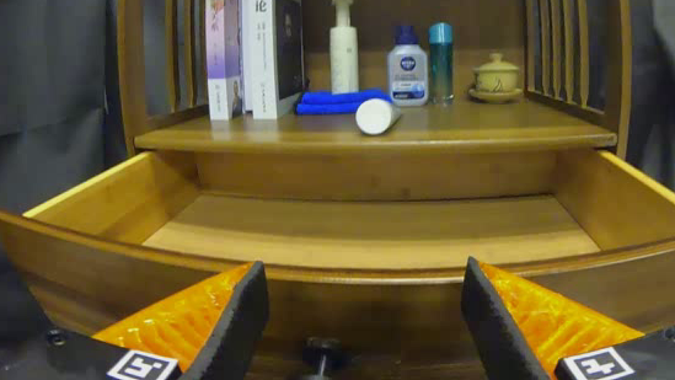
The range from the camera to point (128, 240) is 37.9cm.
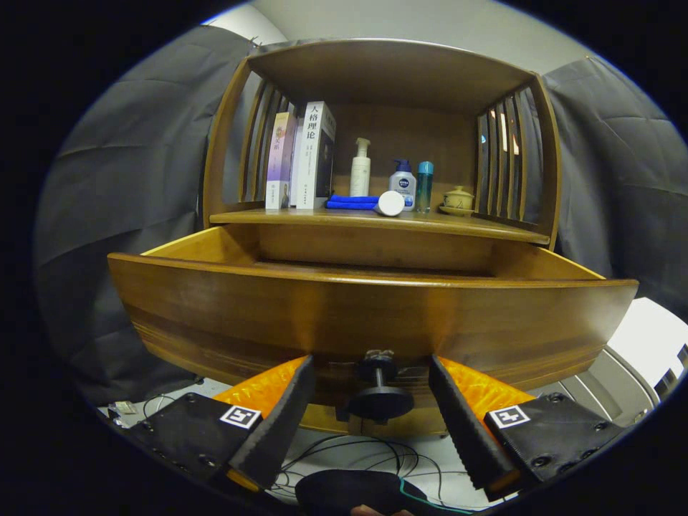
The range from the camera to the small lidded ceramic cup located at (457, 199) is 49.0cm.
